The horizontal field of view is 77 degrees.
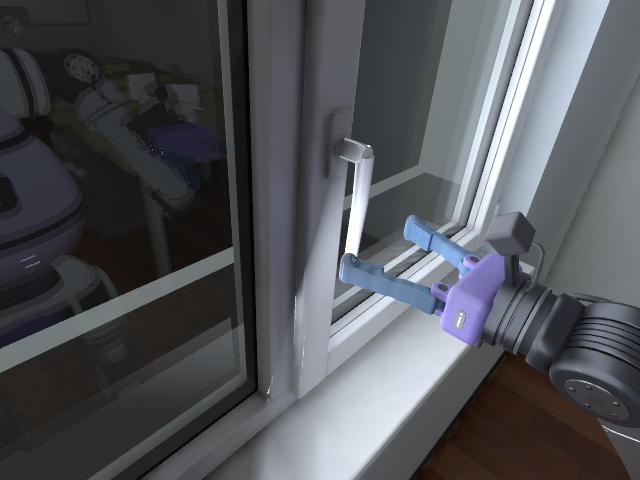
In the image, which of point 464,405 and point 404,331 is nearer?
point 404,331

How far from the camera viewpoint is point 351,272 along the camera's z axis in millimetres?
372

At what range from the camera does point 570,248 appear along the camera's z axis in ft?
5.719

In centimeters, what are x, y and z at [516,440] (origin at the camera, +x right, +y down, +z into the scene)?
(77.3, 78.9, 157.6)

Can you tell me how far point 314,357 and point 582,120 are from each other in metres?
0.911

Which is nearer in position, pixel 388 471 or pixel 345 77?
pixel 345 77

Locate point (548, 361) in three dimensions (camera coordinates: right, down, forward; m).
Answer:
(0.175, 0.093, 0.307)

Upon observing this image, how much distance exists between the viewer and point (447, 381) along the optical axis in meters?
1.112

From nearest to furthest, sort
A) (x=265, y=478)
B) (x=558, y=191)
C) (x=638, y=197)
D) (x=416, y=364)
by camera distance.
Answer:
1. (x=265, y=478)
2. (x=416, y=364)
3. (x=558, y=191)
4. (x=638, y=197)

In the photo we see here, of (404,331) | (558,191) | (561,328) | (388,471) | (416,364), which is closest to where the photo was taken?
(561,328)

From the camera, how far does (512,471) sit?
147.1 centimetres

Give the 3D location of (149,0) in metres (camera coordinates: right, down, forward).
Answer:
(-0.754, -1.059, 1.771)

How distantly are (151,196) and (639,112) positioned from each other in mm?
2189

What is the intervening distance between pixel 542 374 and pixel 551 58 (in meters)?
1.543

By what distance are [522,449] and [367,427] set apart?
126.9cm

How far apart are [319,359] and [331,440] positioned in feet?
0.403

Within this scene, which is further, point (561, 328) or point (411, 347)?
point (411, 347)

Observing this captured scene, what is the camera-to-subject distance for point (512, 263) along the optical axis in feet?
1.013

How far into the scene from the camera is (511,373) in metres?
1.857

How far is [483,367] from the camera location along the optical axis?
1548mm

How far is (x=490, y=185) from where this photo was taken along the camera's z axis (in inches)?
35.86

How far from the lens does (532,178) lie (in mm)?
939

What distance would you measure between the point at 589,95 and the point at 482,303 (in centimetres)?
89.2
